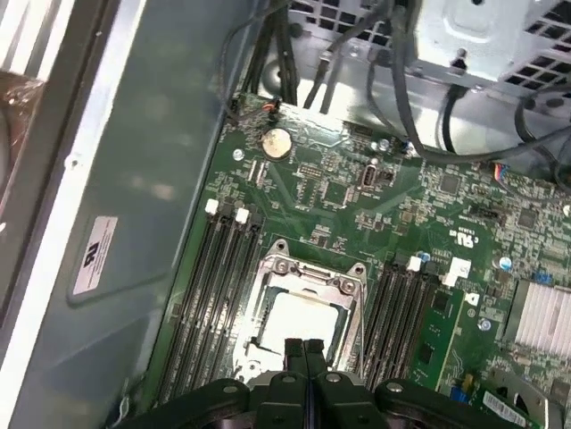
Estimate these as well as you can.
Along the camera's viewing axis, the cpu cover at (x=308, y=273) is 24 cm out.
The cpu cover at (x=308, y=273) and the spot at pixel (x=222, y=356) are 8 cm apart.
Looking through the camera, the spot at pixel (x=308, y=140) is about 25 cm away.
